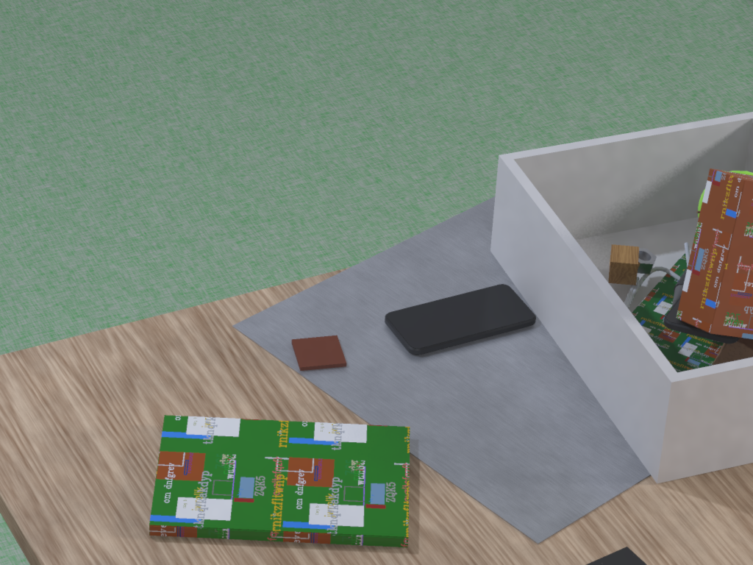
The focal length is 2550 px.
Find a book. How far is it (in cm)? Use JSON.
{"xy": [282, 481], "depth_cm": 234.9}
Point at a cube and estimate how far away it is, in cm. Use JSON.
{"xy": [623, 265], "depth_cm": 259.8}
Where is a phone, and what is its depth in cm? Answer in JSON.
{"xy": [459, 319], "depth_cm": 257.4}
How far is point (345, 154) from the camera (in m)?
4.394
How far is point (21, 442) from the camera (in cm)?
239.9
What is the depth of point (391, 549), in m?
2.299
